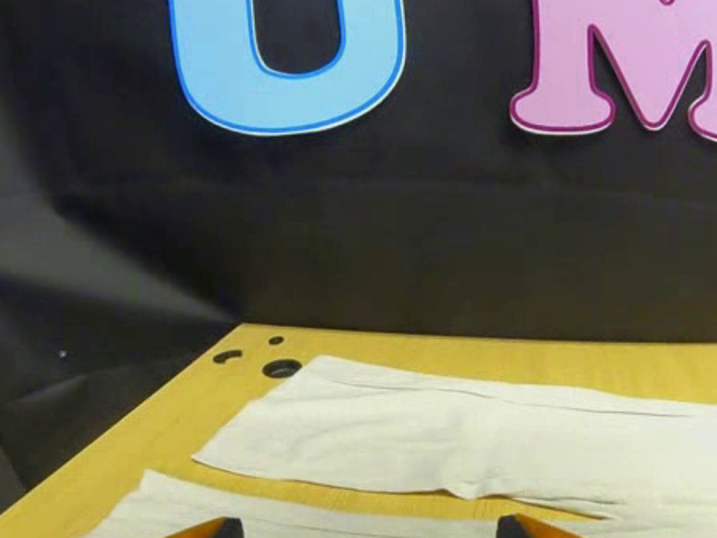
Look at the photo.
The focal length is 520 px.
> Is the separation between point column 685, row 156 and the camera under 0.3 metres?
no
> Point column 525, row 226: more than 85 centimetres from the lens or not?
no
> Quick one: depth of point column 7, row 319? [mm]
707
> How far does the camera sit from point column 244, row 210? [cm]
68.2
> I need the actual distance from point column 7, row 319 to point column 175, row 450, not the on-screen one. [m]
0.448
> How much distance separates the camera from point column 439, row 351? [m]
0.701
